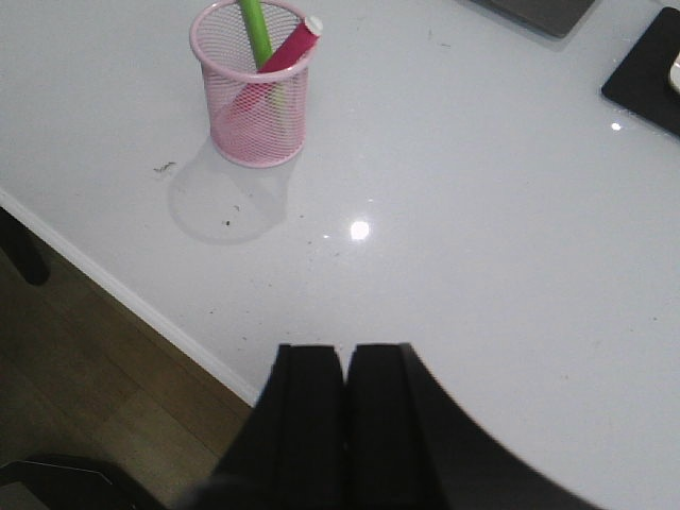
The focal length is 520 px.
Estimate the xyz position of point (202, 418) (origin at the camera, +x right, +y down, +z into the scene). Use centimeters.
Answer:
(-27.2, 35.6, 106.8)

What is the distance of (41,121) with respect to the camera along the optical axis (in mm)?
442

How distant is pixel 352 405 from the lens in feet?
0.319

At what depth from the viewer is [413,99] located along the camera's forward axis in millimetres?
498

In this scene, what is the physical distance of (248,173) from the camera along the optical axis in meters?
0.434

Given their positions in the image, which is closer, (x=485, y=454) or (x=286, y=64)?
(x=485, y=454)

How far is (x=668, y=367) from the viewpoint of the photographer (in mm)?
379

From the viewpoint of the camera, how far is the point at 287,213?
41.7 centimetres

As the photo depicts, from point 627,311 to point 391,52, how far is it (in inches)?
12.69

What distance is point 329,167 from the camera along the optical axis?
17.56 inches

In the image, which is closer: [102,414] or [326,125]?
[326,125]

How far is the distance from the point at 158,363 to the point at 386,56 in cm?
85.3

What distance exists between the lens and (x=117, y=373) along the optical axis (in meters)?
1.100

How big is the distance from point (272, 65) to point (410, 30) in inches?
9.03

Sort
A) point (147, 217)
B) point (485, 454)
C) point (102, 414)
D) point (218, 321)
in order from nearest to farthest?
1. point (485, 454)
2. point (218, 321)
3. point (147, 217)
4. point (102, 414)

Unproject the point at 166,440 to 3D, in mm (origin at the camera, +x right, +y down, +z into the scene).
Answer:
(-336, 390, 1041)

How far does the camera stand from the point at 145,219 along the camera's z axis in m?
0.402

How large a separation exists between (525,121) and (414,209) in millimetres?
158

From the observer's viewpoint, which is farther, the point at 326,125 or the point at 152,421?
the point at 152,421

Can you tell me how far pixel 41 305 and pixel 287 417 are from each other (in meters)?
1.254

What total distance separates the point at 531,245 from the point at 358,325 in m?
0.161

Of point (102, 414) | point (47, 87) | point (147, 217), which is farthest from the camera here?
point (102, 414)

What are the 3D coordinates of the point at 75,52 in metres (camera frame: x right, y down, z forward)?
(-0.241, -0.176, 0.488)
